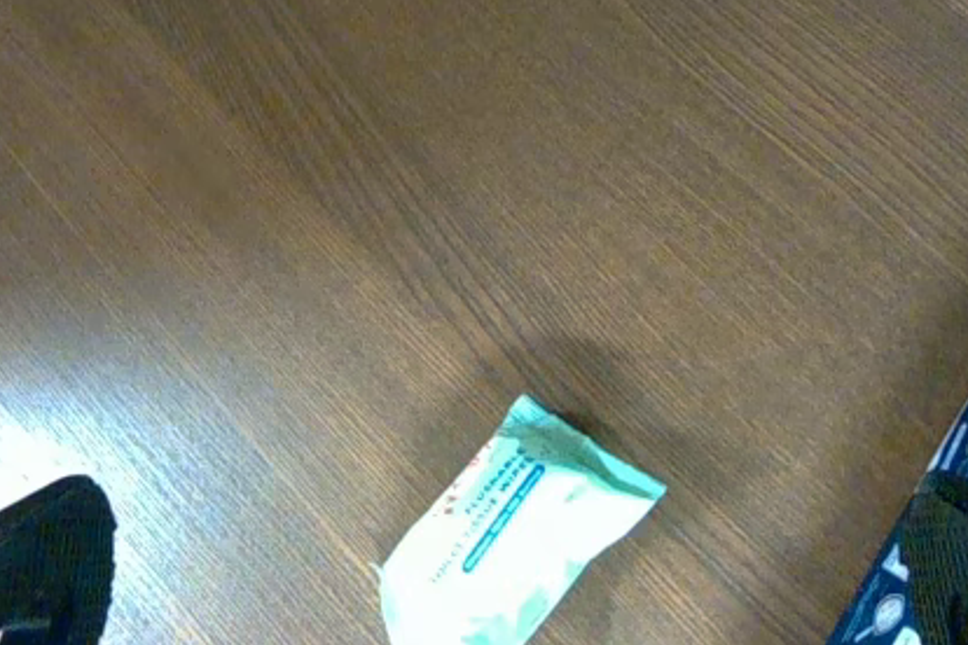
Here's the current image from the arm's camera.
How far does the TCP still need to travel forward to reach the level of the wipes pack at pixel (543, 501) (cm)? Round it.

15

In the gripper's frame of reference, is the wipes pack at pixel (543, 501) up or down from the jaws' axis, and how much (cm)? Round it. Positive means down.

14

